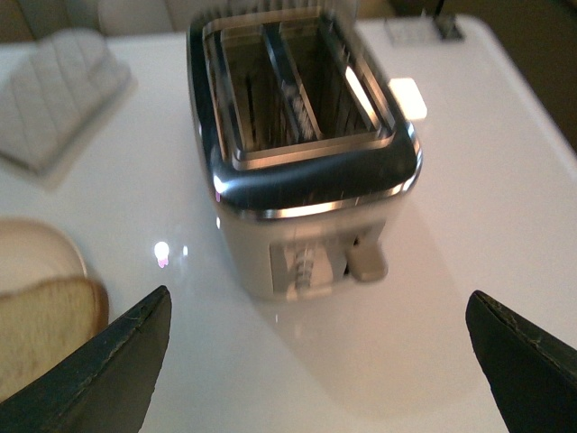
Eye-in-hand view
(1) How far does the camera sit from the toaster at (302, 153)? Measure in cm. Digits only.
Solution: 24.0
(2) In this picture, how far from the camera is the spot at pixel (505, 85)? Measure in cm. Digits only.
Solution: 58.1
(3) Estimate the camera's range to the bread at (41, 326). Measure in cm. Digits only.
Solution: 31.4
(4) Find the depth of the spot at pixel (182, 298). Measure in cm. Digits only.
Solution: 38.7
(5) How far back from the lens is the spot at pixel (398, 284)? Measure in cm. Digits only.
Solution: 39.7
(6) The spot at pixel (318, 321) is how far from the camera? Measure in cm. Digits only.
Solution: 37.4
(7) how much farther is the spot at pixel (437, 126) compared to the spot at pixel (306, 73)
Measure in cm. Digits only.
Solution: 15.7
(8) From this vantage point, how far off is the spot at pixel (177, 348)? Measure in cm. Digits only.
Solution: 35.9
